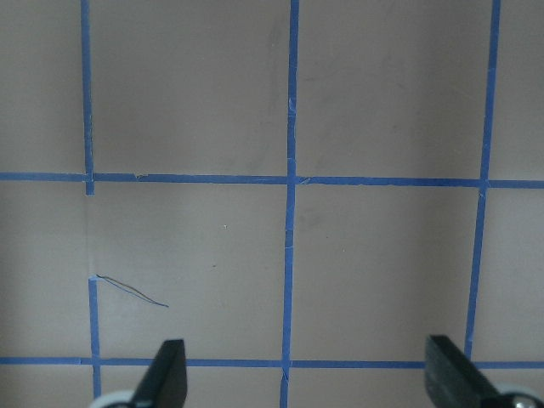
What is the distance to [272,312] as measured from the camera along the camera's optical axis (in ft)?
1.654

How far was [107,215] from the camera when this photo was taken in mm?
487

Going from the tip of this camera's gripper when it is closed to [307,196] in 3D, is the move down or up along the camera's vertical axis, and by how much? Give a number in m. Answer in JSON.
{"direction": "up", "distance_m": 0.067}

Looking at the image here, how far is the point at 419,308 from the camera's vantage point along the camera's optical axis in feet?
1.659

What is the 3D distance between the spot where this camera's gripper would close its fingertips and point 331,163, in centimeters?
34.4

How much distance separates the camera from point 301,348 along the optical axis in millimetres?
511

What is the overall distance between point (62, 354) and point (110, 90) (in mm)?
340

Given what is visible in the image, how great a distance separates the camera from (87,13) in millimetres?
457

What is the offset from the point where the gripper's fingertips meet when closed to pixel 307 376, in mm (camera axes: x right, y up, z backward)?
(32, -168, -356)

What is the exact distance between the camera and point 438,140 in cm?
48.0

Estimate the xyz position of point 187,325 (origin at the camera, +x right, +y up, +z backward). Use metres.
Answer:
(-0.110, -0.155, -0.505)

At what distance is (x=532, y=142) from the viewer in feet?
1.578

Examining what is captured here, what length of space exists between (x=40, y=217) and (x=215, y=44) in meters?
0.300

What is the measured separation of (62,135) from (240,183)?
0.220 meters

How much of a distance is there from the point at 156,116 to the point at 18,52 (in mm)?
177

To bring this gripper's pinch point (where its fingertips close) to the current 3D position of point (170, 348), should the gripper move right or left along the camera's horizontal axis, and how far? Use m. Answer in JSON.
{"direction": "left", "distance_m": 0.048}

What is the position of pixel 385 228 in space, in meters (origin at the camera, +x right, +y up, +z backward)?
(0.139, -0.030, -0.492)

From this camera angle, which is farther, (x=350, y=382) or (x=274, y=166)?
(x=350, y=382)

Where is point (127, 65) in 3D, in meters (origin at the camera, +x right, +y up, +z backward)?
(-0.173, 0.163, -0.465)

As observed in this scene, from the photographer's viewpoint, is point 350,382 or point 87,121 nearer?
point 87,121

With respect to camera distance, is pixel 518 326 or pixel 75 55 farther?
pixel 518 326

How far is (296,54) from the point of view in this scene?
0.465 m

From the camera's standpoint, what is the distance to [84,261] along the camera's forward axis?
0.494 meters

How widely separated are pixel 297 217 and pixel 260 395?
242mm
